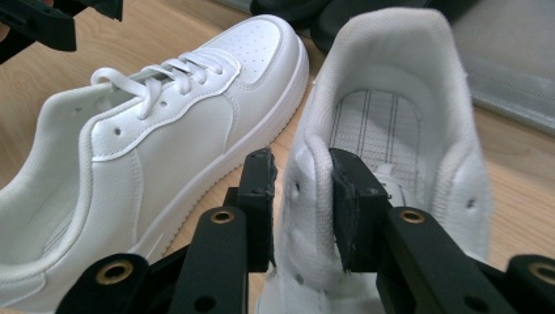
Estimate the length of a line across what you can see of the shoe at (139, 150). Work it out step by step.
Real span ≈ 11.7 cm
Edge pixels: (100, 69), (177, 228)
Span in pixels = √((177 - 100)² + (228 - 69)²) = 177 px
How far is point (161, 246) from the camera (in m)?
0.201
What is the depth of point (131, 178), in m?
0.153
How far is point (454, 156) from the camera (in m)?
0.098
